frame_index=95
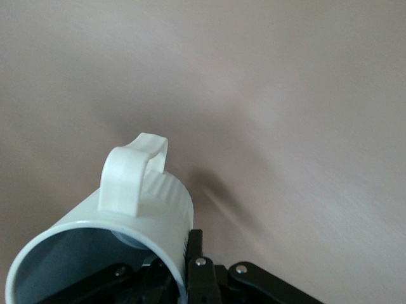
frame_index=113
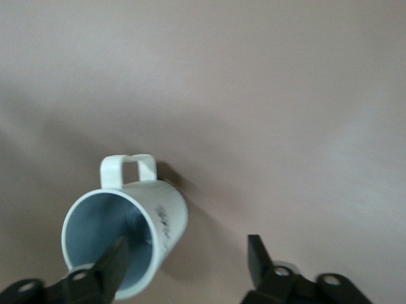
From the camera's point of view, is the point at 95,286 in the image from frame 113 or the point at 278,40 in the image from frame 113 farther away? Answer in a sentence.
Checking the point at 278,40 in the image from frame 113 against the point at 95,286 in the image from frame 113, the farther from the camera turns out to be the point at 278,40 in the image from frame 113.

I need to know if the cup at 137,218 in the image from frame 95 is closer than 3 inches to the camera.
nope

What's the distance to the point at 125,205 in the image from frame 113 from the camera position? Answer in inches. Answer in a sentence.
The camera sees the point at 125,205 in the image from frame 113 at a depth of 9.5 inches.

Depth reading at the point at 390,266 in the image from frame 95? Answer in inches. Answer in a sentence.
Measured from the camera, the point at 390,266 in the image from frame 95 is 7.7 inches away.

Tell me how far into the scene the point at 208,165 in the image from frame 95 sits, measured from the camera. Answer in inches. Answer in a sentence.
Measured from the camera, the point at 208,165 in the image from frame 95 is 8.8 inches away.

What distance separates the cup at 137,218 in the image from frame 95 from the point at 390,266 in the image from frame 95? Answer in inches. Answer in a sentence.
The real-world distance between the cup at 137,218 in the image from frame 95 and the point at 390,266 in the image from frame 95 is approximately 8.2 inches.

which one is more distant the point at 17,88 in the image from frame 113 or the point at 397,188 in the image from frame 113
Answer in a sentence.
Comparing the point at 17,88 in the image from frame 113 with the point at 397,188 in the image from frame 113, the object at greater depth is the point at 17,88 in the image from frame 113.

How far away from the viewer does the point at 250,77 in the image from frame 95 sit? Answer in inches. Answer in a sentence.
The point at 250,77 in the image from frame 95 sits 8.6 inches from the camera.

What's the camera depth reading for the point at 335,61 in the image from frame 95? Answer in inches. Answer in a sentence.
The image puts the point at 335,61 in the image from frame 95 at a depth of 8.1 inches.

